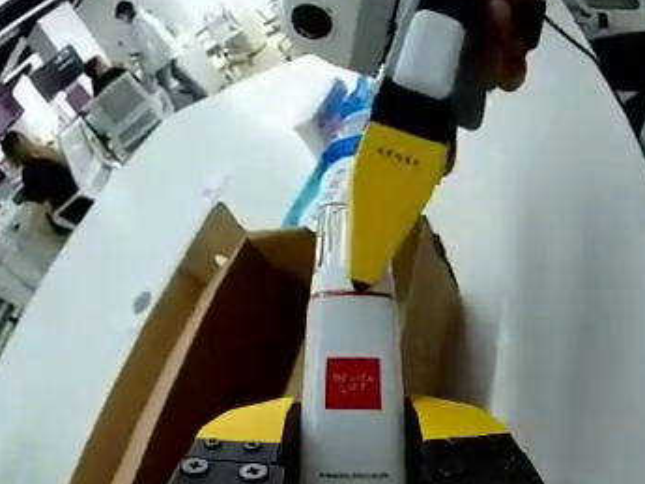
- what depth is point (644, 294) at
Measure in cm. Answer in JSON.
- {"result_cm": 20.8}
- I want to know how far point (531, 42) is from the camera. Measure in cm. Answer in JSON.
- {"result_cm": 17.6}
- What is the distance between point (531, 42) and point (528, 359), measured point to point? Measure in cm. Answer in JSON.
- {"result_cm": 20.1}
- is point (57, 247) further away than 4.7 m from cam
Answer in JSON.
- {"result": false}
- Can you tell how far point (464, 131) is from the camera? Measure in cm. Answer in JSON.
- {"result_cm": 41.2}
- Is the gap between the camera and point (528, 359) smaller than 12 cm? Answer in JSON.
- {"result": false}
